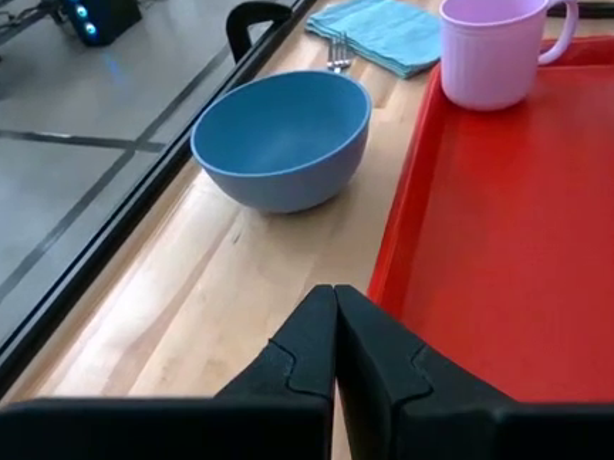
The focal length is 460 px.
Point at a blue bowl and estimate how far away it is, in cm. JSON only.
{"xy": [282, 132], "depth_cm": 45.1}
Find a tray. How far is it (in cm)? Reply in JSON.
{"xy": [563, 266], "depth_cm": 30.9}
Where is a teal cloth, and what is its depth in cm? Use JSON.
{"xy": [392, 31], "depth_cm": 59.4}
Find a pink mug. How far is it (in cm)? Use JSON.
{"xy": [481, 7], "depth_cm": 43.5}
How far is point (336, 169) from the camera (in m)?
0.355
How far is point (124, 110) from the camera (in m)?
2.678
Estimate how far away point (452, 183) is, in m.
0.385
